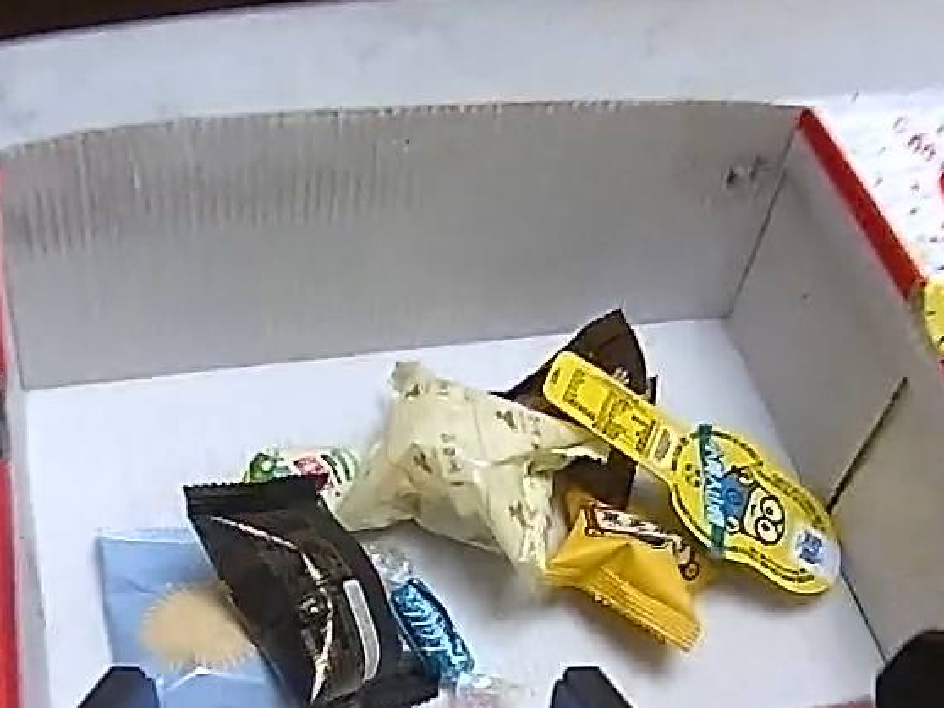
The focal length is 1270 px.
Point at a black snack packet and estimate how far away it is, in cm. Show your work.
Position in the image: (298, 577)
Edge pixels: (248, 628), (367, 560)
Apparent size = √((367 - 248)² + (628 - 560)²) = 137 px
Physical size ≈ 4.0 cm
Distance from the camera = focal length · physical size / apparent size = 1270 · 4.0 / 137 = 37.1 cm
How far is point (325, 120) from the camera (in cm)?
38.8
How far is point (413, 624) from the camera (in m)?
0.39
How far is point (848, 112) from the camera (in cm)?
59.6
